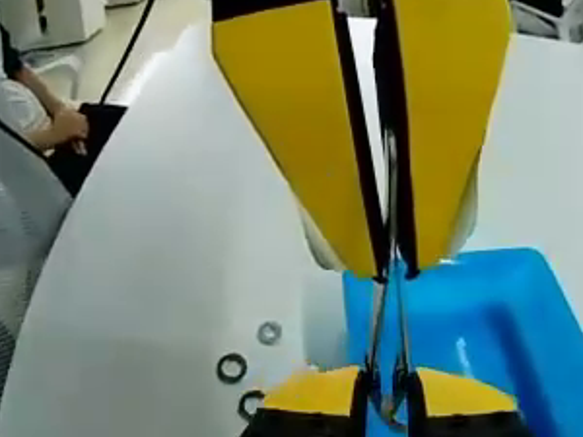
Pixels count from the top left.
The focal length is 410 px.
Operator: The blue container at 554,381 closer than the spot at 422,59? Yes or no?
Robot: no
